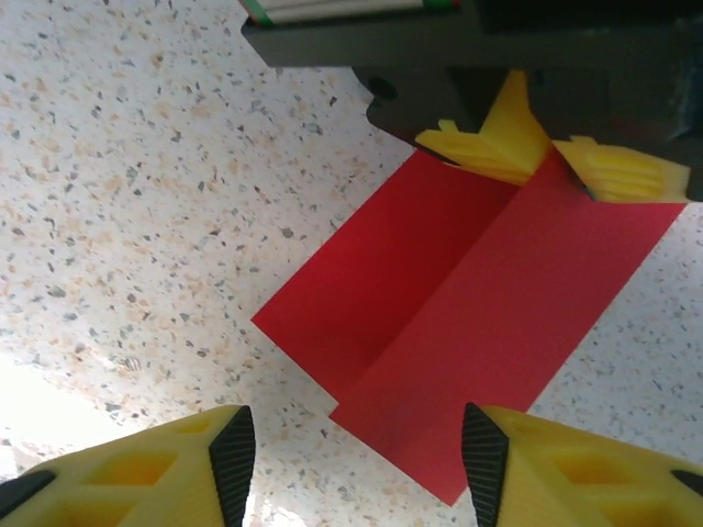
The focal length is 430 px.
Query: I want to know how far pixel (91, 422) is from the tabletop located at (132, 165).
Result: 79 mm.
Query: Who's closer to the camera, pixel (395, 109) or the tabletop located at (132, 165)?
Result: Pixel (395, 109).
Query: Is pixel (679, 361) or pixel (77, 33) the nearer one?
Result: Pixel (77, 33).
